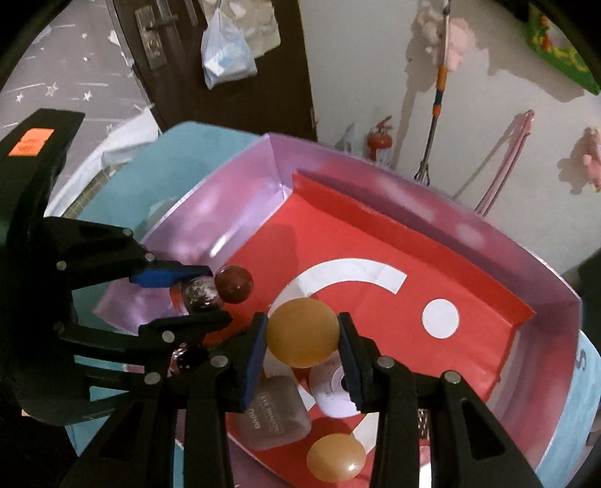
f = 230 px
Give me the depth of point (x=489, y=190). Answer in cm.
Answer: 75.3 centimeters.
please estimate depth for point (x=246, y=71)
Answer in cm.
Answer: 59.5 centimeters or so.
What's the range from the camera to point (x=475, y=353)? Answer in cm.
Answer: About 13.1 centimeters.
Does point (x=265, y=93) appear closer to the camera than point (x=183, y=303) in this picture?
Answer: no
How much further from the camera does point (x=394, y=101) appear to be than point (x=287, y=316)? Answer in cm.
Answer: 69.6 centimeters farther.
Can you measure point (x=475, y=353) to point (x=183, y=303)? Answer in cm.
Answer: My estimate is 21.5 centimeters.
